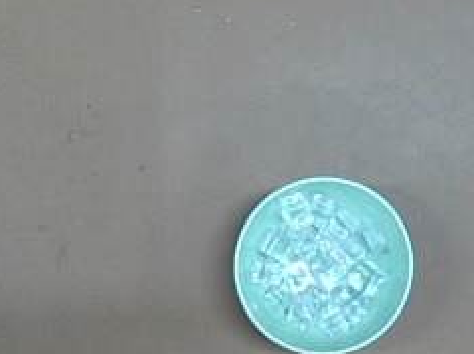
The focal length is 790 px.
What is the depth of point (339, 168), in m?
0.631
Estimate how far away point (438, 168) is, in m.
0.634
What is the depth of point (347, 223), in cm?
61.0
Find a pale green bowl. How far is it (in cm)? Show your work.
Pixel: (351, 197)
Opposite edges: (260, 330), (387, 203)
Apparent size = √((387 - 260)² + (330 - 203)²) = 180 px
Real size ≈ 13.8 cm
Depth = focal length · real size / apparent size = 790 · 13.8 / 180 = 60.6 cm
